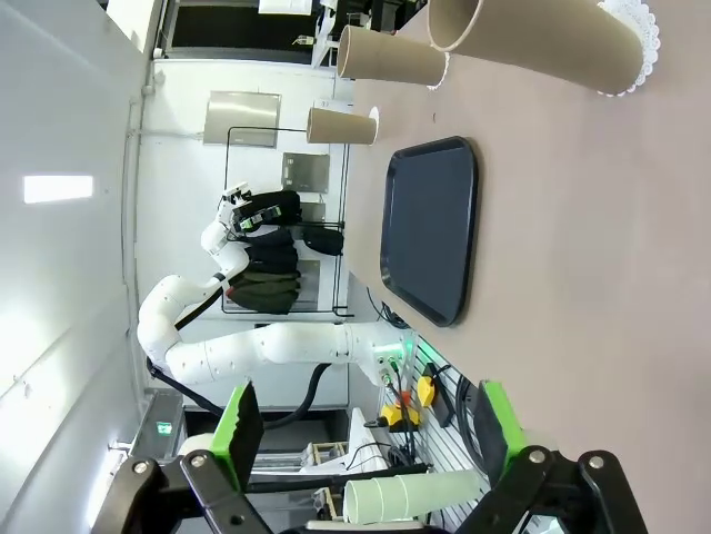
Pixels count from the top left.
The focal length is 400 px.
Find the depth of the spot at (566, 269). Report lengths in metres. 0.338 metres.
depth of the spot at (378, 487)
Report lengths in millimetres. 662 millimetres.
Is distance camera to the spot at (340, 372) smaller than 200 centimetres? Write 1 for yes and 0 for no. 0
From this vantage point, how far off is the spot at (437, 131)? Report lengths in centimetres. 59.9 centimetres.
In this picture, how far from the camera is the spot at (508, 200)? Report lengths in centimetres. 42.6 centimetres.
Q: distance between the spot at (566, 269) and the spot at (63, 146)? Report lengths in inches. 127.6 inches.
